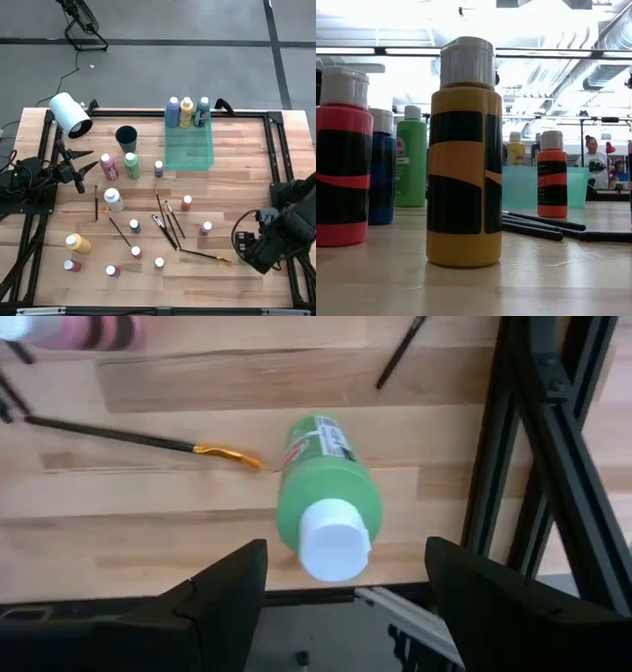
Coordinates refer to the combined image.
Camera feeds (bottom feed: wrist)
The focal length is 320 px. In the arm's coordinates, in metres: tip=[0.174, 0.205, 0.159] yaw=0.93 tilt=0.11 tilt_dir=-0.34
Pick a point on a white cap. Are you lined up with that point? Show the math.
White cap: at (333, 543)
Going straight down, the gripper lands at: (349, 531)
Offset right in the image ≈ -0.006 m
Offset up in the image ≈ -0.004 m
Image right, in the arm's axes = (cos(yaw), sin(yaw)) = (cos(0.93), sin(0.93)) = (0.598, 0.802)
Image up, in the arm's axes = (-sin(yaw), cos(yaw)) = (-0.802, 0.598)
Move = offset right × image right + offset up × image up = -0.006 × (0.598, 0.802) + (-0.004) × (-0.802, 0.598) = (0.000, -0.007) m
Goal = tip + move = (0.174, 0.205) + (0.000, -0.007) = (0.174, 0.198) m
Length of the move = √(0.000² + (-0.007)²) = 0.007 m
Lined up (within 0.02 m)? 0.007 < 0.02, so yes
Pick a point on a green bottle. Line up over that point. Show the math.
Green bottle: at (321, 485)
Going straight down, the gripper lands at: (349, 531)
Offset right in the image ≈ -0.010 m
Offset up in the image ≈ 0.008 m
Image right, in the arm's axes = (cos(yaw), sin(yaw)) = (cos(0.93), sin(0.93)) = (0.598, 0.802)
Image up, in the arm's axes = (-sin(yaw), cos(yaw)) = (-0.802, 0.598)
Move = offset right × image right + offset up × image up = -0.010 × (0.598, 0.802) + 0.008 × (-0.802, 0.598) = (-0.012, -0.003) m
Goal = tip + move = (0.174, 0.205) + (-0.012, -0.003) = (0.162, 0.202) m
Length of the move = √((-0.012)² + (-0.003)²) = 0.012 m
Lined up already (within 0.02 m)? 0.012 < 0.02, so yes
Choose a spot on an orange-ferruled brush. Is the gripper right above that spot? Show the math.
Orange-ferruled brush: at (222, 451)
Going straight down, the gripper lands at: (349, 531)
Offset right in the image ≈ -0.087 m
Offset up in the image ≈ -0.020 m (measured parallel to the ground, though from here the point appears above the landing spot)
Image right, in the arm's axes = (cos(yaw), sin(yaw)) = (cos(0.93), sin(0.93)) = (0.598, 0.802)
Image up, in the arm's axes = (-sin(yaw), cos(yaw)) = (-0.802, 0.598)
Move = offset right × image right + offset up × image up = -0.087 × (0.598, 0.802) + (-0.020) × (-0.802, 0.598) = (-0.036, -0.082) m
Goal = tip + move = (0.174, 0.205) + (-0.036, -0.082) = (0.138, 0.123) m
Length of the move = √((-0.036)² + (-0.082)²) = 0.090 m
Lined up (within 0.02 m)? 0.090 ≥ 0.02, so no
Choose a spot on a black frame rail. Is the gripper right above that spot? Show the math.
Black frame rail: at (494, 452)
Going straight down, the gripper lands at: (349, 531)
Offset right in the image ≈ 0.130 m
Offset up in the image ≈ -0.019 m (measured parallel to the ground, though from here the point appears above the landing spot)
Image right, in the arm's axes = (cos(yaw), sin(yaw)) = (cos(0.93), sin(0.93)) = (0.598, 0.802)
Image up, in the arm's axes = (-sin(yaw), cos(yaw)) = (-0.802, 0.598)
Move = offset right × image right + offset up × image up = 0.130 × (0.598, 0.802) + (-0.019) × (-0.802, 0.598) = (0.093, 0.093) m
Goal = tip + move = (0.174, 0.205) + (0.093, 0.093) = (0.267, 0.298) m
Length of the move = √(0.093² + 0.093²) = 0.132 m
Lined up (within 0.02 m)? 0.132 ≥ 0.02, so no
